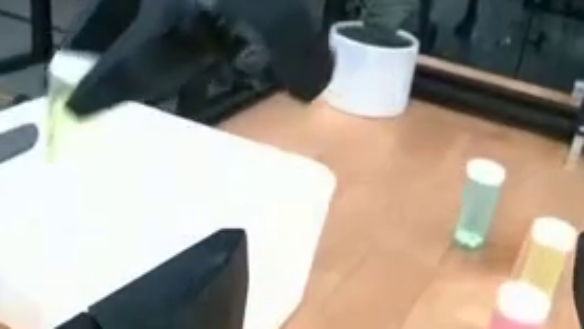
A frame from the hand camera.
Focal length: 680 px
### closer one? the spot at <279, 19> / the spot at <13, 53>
The spot at <279, 19> is the nearer one.

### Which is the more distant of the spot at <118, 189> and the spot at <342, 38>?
I'd go with the spot at <342, 38>.

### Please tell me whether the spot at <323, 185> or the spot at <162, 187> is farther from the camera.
The spot at <162, 187> is deeper.

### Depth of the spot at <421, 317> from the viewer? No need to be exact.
Its depth is about 41 cm.

